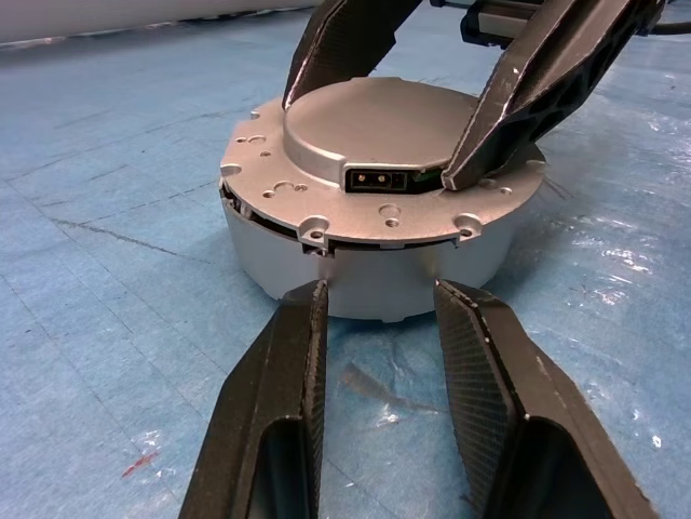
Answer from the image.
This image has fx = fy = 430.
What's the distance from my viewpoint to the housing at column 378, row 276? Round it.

Roughly 4 inches

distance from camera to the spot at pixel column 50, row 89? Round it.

Roughly 12 inches

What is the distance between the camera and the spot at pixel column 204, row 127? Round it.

Roughly 9 inches

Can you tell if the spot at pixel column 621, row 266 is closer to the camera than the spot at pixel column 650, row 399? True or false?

False

